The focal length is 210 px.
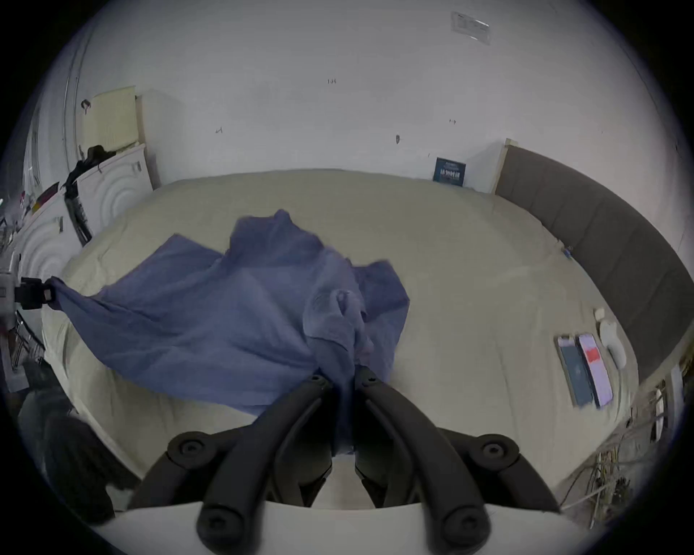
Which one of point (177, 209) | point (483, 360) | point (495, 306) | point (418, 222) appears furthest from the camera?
point (177, 209)

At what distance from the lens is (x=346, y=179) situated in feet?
1.999

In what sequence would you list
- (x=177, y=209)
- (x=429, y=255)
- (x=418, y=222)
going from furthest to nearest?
(x=177, y=209) → (x=418, y=222) → (x=429, y=255)

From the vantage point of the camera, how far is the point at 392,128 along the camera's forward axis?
870mm

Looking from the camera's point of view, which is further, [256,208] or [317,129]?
[317,129]

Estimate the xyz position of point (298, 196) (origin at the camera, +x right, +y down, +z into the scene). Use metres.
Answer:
(-0.126, -0.215, 0.502)

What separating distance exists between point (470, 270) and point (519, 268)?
0.129 meters

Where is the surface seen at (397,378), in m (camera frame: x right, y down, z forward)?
(0.049, 0.099, 0.183)

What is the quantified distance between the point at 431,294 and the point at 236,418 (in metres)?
0.273

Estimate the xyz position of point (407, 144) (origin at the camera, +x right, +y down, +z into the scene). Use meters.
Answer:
(0.323, -0.718, 0.924)

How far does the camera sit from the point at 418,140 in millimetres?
899

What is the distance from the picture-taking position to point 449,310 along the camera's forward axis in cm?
24.5

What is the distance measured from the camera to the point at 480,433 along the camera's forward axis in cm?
13.7

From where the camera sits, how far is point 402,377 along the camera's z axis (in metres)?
0.185

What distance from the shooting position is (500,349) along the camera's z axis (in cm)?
20.0

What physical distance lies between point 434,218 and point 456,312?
0.842 feet

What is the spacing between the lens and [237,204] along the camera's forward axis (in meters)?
0.480

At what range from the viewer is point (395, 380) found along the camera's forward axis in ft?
0.597

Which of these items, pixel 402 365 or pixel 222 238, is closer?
pixel 402 365

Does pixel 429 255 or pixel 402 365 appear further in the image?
pixel 429 255

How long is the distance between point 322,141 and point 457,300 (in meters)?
1.062

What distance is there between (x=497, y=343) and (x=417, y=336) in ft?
0.368

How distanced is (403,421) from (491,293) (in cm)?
28.6
